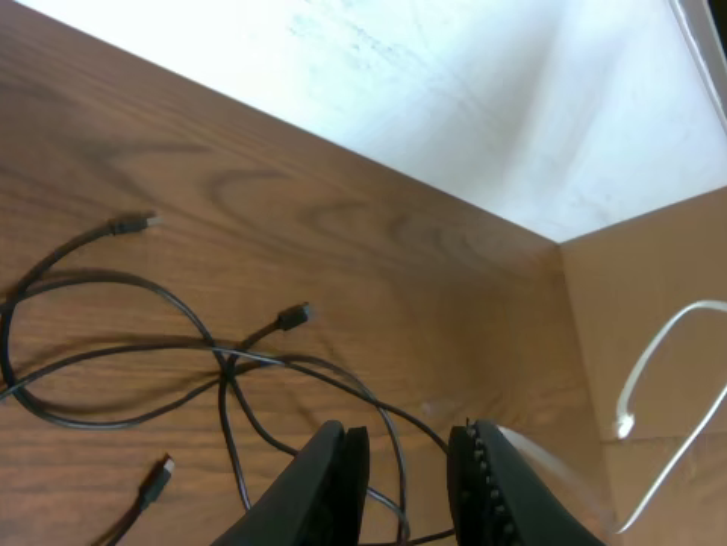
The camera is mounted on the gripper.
Q1. is the spot at (539, 244) nearer to camera compared to the spot at (29, 346)
A1. No.

Q2. is the spot at (697, 282) nearer to camera compared to the spot at (355, 232)
A2. No.

Q3. is the spot at (632, 67) nearer to camera compared to the spot at (706, 486)
A3. Yes.

Q4. Range to the spot at (371, 255)?
A4. About 577 mm.

Q5. Distance of the spot at (29, 346) relative to the spot at (706, 486)?
A5. About 970 mm.

Q6. If I drew a straight line from the spot at (632, 67) to the spot at (697, 282), how long would it be?
A6. About 522 mm.

